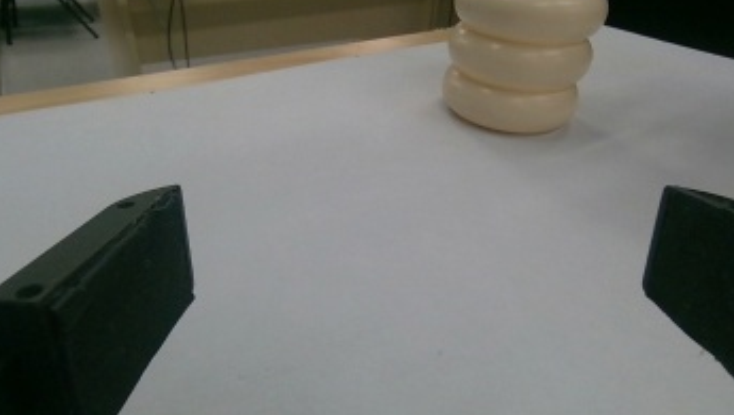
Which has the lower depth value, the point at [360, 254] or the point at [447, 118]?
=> The point at [360, 254] is closer.
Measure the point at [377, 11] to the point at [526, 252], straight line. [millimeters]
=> Best guess: 1649 millimeters.
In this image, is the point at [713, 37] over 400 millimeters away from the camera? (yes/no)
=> Yes.
